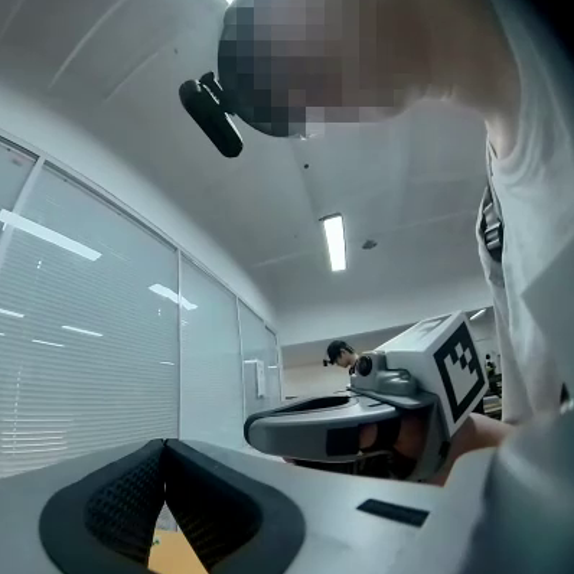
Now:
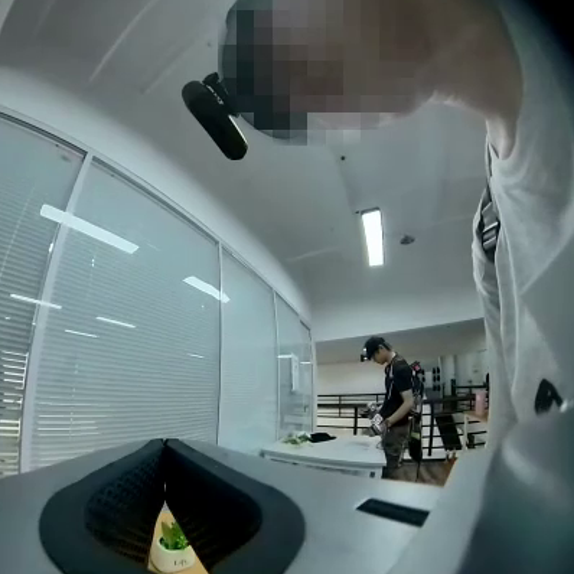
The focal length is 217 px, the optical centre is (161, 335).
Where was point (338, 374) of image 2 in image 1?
[303, 377]
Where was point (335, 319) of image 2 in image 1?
[300, 323]
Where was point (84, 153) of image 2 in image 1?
[36, 157]
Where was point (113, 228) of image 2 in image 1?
[62, 234]
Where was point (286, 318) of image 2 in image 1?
[250, 323]
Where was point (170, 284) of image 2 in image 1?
[124, 291]
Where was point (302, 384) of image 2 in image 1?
[268, 388]
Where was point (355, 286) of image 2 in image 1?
[318, 291]
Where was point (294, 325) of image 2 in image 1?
[259, 330]
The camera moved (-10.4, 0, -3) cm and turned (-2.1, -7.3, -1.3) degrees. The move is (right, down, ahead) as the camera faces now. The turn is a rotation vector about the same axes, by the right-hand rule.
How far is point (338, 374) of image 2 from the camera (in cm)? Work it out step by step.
In image 1: (303, 377)
Lens distortion: too large to triangulate
Estimated depth: about 387.9 cm
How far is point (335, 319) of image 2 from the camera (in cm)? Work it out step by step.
In image 1: (300, 323)
Lens distortion: too large to triangulate
Estimated depth: about 352.7 cm
